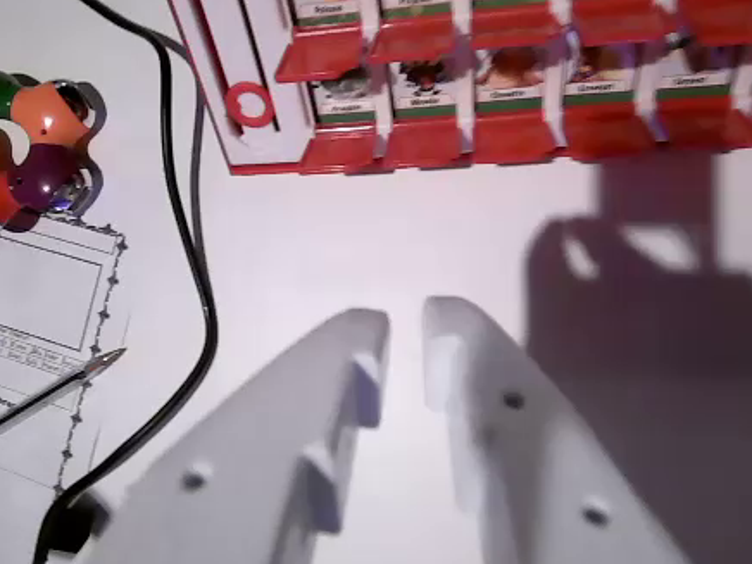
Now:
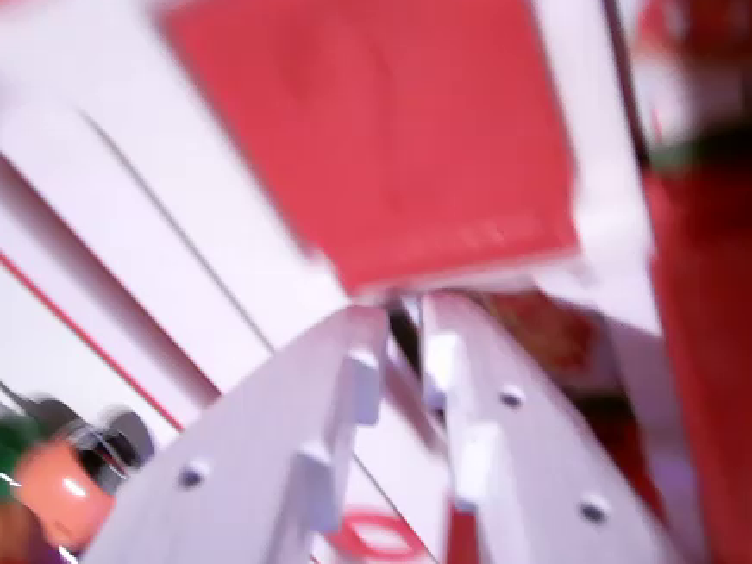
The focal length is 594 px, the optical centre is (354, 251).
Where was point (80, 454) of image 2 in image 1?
[61, 90]
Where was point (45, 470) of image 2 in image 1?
[35, 96]
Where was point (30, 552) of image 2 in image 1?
[2, 165]
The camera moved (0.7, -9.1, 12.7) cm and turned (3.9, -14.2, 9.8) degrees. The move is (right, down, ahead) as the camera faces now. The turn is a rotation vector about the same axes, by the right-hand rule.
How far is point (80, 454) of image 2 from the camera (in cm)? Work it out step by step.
Same point in image 1: (61, 90)
Lens distortion: small
Without the rotation = (61, 90) rotated by (-3.9, 14.2, -9.8) degrees = (212, 180)
Parallax in y = 180 - 454 = -274 px
Pixels from centre = 180 - 251 = -71 px
Depth = (focal length * move down - pixels from centre * move ahead) / parallax = (594 * (-9.1) - (-71) * 12.7) / (-274) = (-5405.4 - (-901.7)) / (-274) = -4503.7 / (-274) = 16.4 cm
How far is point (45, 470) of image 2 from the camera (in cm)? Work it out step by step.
Same point in image 1: (35, 96)
Lens distortion: small
Without the rotation = (35, 96) rotated by (-3.9, 14.2, -9.8) degrees = (192, 190)
Parallax in y = 190 - 470 = -280 px
Pixels from centre = 190 - 251 = -61 px
Depth = (focal length * move down - pixels from centre * move ahead) / parallax = (594 * (-9.1) - (-61) * 12.7) / (-280) = (-5405.4 - (-774.7)) / (-280) = -4630.7 / (-280) = 16.5 cm
